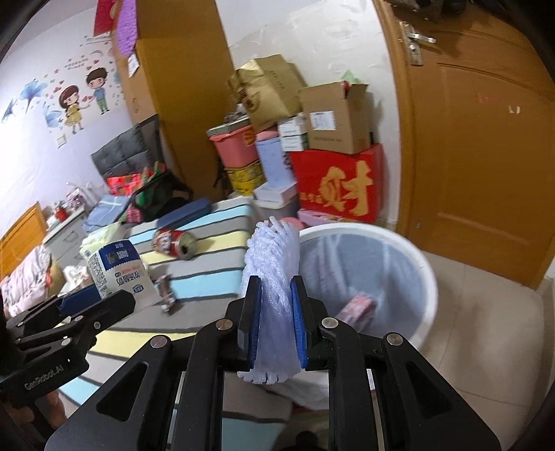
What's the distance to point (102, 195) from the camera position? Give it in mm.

Close to 1173 millimetres.

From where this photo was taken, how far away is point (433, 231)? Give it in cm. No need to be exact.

Estimated at 74 centimetres.

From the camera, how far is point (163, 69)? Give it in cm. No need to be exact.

I'd say 76 centimetres.

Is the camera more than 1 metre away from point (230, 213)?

no

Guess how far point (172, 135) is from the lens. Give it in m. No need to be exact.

Close to 0.94 metres.

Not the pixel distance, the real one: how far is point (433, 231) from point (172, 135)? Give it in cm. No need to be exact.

About 133 centimetres, straight-line.

